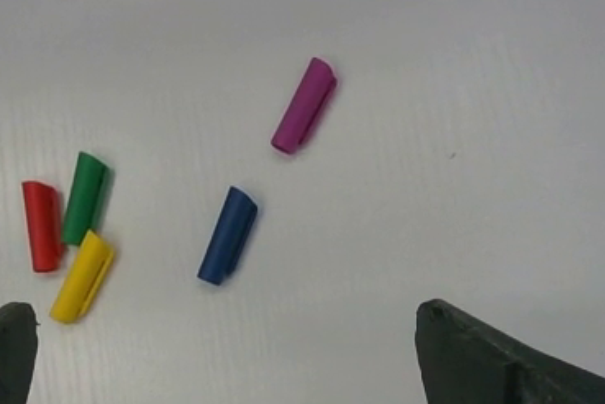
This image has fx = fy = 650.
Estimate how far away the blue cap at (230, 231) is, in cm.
27.7
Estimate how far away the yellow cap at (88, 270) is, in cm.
28.0
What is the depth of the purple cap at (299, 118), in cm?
27.9
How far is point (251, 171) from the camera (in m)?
0.284
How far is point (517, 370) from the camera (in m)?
0.100
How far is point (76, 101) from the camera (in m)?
0.304
